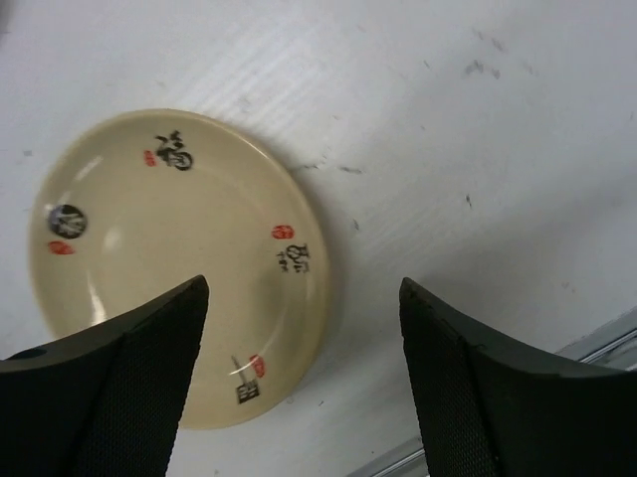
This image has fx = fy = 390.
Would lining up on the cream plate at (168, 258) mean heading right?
Nope.
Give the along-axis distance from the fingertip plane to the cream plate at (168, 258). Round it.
Approximately 3 centimeters.
